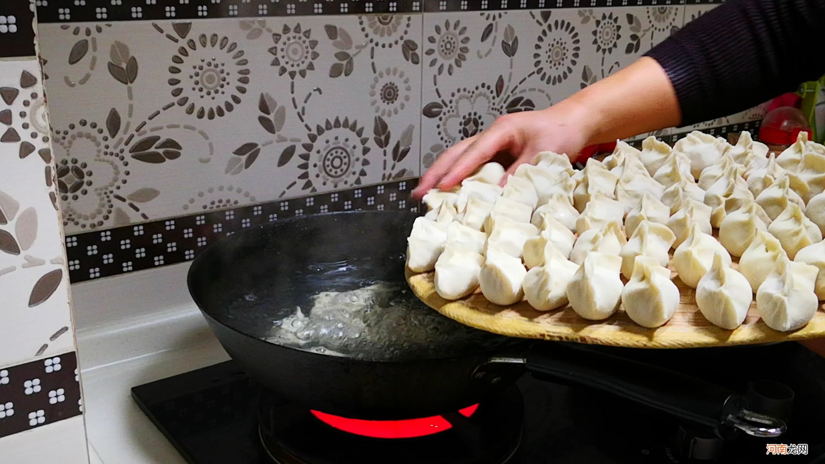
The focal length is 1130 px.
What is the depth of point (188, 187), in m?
1.10
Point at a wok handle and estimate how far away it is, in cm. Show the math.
Position in the image: (650, 387)
Edge pixels: (529, 352), (783, 427)
Apparent size = sqrt((783 - 529)^2 + (427 - 352)^2) = 265 px
True size: about 18.9 cm
Distance = focal length * true size / apparent size = 1130 * 18.9 / 265 = 80.6 cm
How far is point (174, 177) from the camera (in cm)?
108.5
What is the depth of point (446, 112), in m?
1.26
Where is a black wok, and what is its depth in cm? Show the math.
Position in the image: (415, 372)
Edge pixels: (188, 277), (782, 430)
Apparent size = sqrt((782 - 188)^2 + (430 - 277)^2) = 613 px
True size: about 46.0 cm
Distance = focal length * true size / apparent size = 1130 * 46.0 / 613 = 84.8 cm
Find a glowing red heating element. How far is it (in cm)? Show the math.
Position in the image: (392, 424)
Edge pixels: (313, 414), (474, 413)
Apparent size = sqrt((474 - 313)^2 + (414 - 413)^2) = 161 px
True size: about 13.2 cm
Distance = focal length * true size / apparent size = 1130 * 13.2 / 161 = 92.6 cm
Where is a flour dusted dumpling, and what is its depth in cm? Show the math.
Position in the image: (788, 295)
Edge pixels: (777, 329), (799, 263)
Apparent size = sqrt((799 - 777)^2 + (329 - 263)^2) = 70 px
True size: about 4.7 cm
Distance = focal length * true size / apparent size = 1130 * 4.7 / 70 = 75.9 cm
